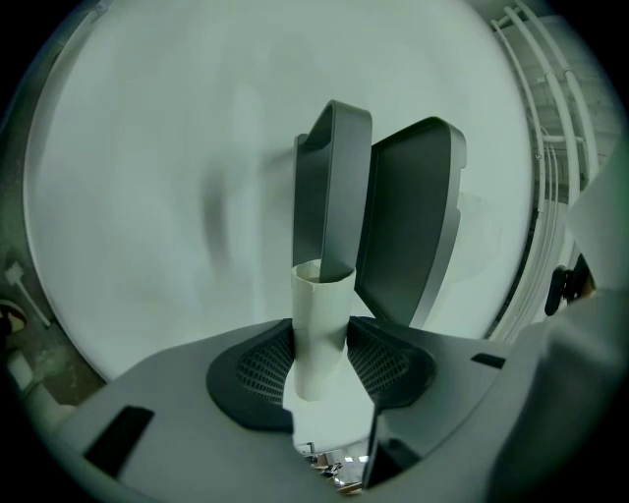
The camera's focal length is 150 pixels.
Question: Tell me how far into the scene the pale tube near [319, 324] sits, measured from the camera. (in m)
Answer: Roughly 0.073 meters from the viewpoint.

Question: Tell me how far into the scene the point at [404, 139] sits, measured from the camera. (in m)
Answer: Roughly 0.084 meters from the viewpoint.

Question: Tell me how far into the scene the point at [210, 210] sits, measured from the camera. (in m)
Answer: Roughly 0.116 meters from the viewpoint.

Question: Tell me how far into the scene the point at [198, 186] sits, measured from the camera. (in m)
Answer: Roughly 0.106 meters from the viewpoint.

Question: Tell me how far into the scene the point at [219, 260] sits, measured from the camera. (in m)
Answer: Roughly 0.131 meters from the viewpoint.

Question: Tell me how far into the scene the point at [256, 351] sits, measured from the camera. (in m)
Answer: Roughly 0.052 meters from the viewpoint.

